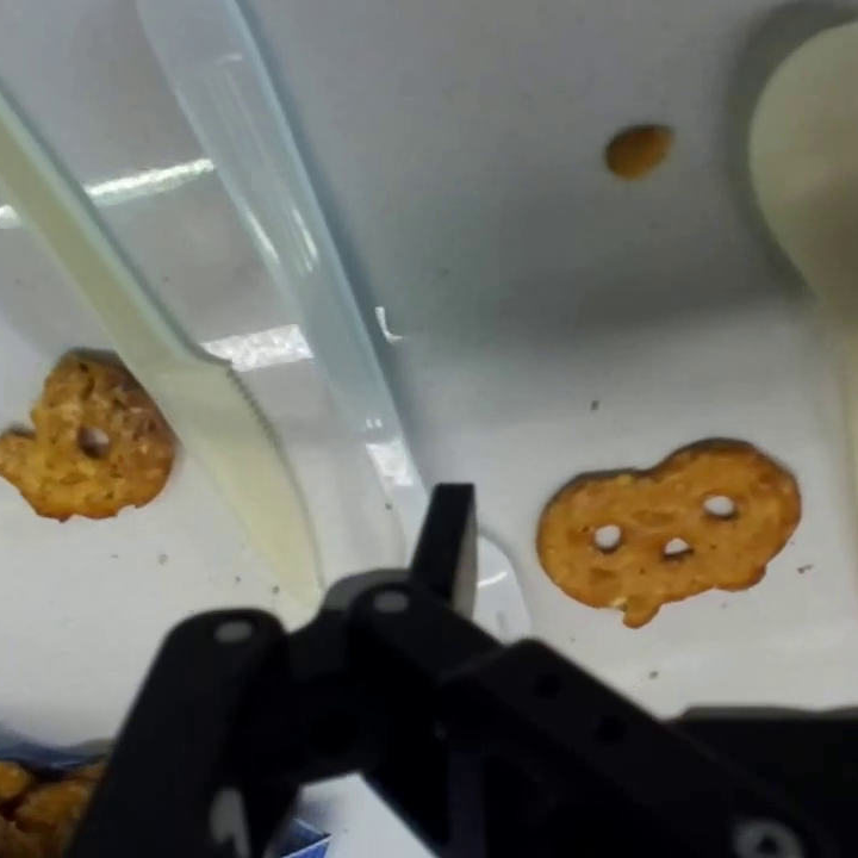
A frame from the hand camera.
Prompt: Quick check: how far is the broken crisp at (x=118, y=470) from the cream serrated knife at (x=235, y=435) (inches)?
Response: 1.0 inches

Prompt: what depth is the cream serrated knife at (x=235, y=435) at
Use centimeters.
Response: 18.9 centimeters

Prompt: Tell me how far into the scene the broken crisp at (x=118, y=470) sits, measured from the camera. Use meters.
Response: 0.188 meters

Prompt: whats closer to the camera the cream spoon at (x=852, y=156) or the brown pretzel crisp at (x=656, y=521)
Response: the cream spoon

